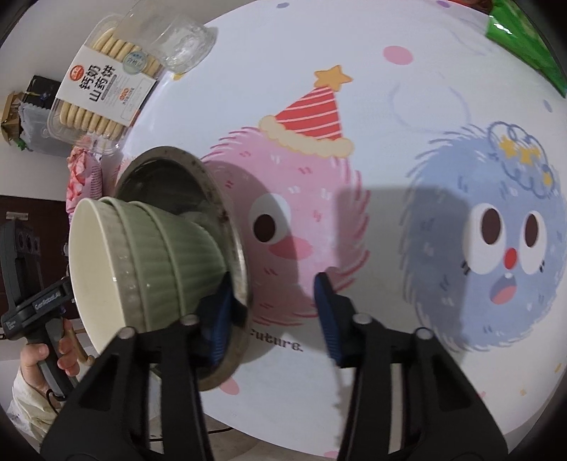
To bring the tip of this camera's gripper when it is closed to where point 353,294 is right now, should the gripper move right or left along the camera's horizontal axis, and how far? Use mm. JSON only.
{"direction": "right", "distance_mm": 49}

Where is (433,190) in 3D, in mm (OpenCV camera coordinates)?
(98, -20, 107)

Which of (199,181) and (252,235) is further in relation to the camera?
(252,235)

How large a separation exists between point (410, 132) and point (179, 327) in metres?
0.165

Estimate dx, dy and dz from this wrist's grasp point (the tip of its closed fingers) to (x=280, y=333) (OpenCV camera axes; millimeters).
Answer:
(4, 45, 17)

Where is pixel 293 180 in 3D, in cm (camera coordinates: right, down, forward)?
(1.3, -2.9, 14.7)

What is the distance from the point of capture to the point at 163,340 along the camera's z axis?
62 mm

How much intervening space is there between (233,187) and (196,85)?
5.67 inches

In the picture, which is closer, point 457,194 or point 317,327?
point 457,194

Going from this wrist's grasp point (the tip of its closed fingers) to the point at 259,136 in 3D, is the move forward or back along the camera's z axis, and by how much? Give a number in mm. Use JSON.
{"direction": "forward", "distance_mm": 32}

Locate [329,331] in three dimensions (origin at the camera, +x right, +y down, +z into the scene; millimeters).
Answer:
(23, 46, 81)

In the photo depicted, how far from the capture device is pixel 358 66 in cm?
12.7

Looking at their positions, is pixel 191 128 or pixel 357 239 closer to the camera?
pixel 357 239

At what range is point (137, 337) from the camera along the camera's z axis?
0.205 ft

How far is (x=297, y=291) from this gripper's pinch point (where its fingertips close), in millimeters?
22

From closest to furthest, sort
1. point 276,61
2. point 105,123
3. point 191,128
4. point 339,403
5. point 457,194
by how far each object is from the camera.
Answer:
point 457,194 → point 339,403 → point 276,61 → point 191,128 → point 105,123

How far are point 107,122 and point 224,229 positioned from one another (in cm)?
30.9

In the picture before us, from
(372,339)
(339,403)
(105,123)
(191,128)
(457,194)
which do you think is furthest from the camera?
(105,123)

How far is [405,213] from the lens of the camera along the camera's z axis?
4.53 inches

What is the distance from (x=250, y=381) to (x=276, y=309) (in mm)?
83

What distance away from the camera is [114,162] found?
0.920ft

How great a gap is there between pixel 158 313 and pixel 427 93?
0.215 metres

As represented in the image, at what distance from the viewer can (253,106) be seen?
165 mm

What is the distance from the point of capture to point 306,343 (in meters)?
0.137

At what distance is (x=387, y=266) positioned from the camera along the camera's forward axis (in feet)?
0.389

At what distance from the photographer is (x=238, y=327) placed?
3.83 inches

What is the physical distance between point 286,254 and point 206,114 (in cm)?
15.5
